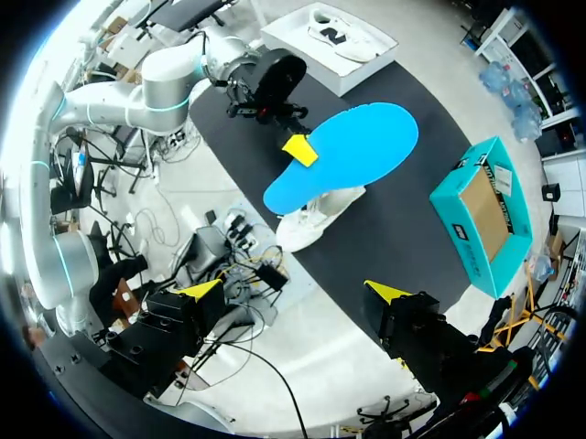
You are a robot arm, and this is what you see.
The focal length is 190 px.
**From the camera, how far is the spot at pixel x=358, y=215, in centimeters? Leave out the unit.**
51.0

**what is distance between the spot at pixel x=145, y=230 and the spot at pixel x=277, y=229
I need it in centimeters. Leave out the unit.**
182.3

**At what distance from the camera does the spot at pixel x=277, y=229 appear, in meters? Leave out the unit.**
0.508

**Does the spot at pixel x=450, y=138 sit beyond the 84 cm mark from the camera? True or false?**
False

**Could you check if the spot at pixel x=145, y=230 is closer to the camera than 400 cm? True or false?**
True

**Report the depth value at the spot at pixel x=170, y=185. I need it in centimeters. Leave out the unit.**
146.8

